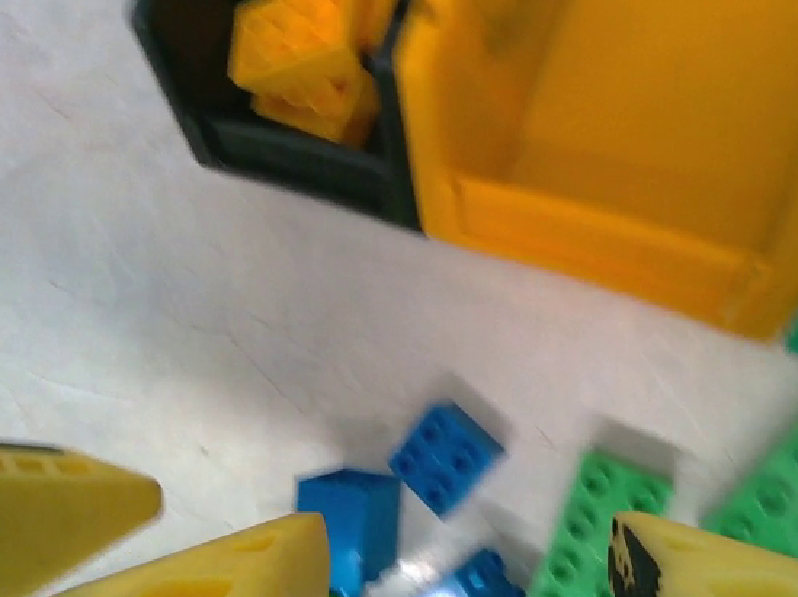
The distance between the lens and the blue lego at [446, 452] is 21.3 cm.
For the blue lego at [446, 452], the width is 3.2 cm.
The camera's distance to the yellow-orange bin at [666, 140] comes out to 20.6 cm.
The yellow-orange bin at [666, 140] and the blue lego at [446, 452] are 14.0 cm apart.
